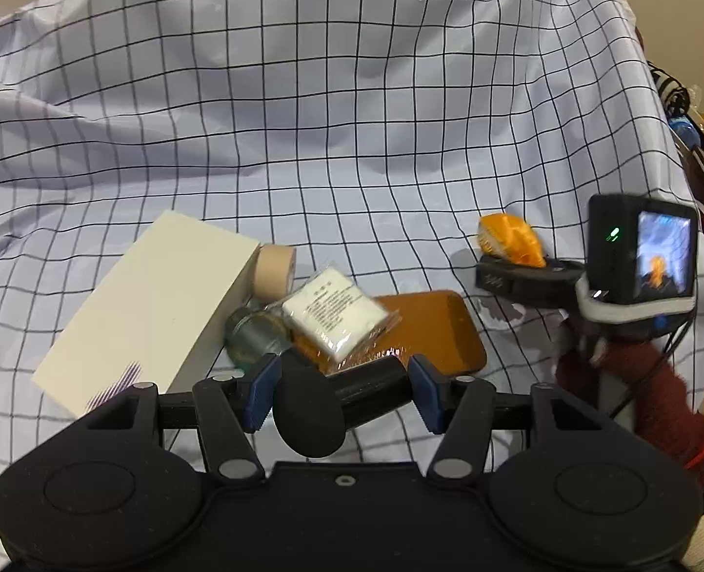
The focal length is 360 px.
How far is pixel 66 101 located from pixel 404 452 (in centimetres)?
43.1

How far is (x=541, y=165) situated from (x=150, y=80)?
1.447 feet

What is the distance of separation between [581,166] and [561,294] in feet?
0.74

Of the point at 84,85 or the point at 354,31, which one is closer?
the point at 84,85

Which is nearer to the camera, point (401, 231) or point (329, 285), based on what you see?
point (329, 285)

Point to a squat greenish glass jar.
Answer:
(256, 339)

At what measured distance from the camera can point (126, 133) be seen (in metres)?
0.28

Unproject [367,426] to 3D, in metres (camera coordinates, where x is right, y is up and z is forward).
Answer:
(0.011, -0.098, 0.240)

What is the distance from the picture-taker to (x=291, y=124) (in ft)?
1.21

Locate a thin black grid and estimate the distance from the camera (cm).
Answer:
(295, 120), 36.3 cm

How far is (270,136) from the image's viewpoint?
373 mm

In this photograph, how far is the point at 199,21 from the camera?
25.5 cm

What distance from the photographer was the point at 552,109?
14.08 inches

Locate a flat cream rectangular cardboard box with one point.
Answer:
(149, 310)

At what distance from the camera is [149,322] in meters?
0.21

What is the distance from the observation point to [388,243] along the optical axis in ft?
1.21

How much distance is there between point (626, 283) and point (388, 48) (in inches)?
12.94

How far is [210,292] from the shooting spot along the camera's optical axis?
23.3 cm

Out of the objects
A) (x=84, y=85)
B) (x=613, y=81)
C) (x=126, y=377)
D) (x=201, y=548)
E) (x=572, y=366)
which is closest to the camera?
(x=201, y=548)

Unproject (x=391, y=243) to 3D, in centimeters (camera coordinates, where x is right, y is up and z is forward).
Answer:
(4.0, 4.3, 36.9)
